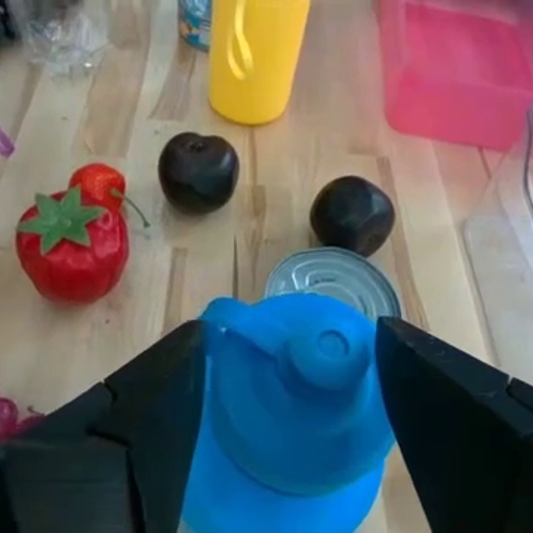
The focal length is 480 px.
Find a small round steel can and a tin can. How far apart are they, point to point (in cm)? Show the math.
Small round steel can: pixel (327, 271), depth ≈ 31.2 cm
Tin can: pixel (196, 37), depth ≈ 46.4 cm
Offset in the image plane ≈ 24.6 cm
Depth offset = 46.4 - 31.2 = 15.2 cm
Distance = √(offset in the image plane² + depth offset²) = √(24.6² + 15.2²) = 28.9 cm
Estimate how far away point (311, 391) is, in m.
0.107
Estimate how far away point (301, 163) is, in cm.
40.2
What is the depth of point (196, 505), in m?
0.120
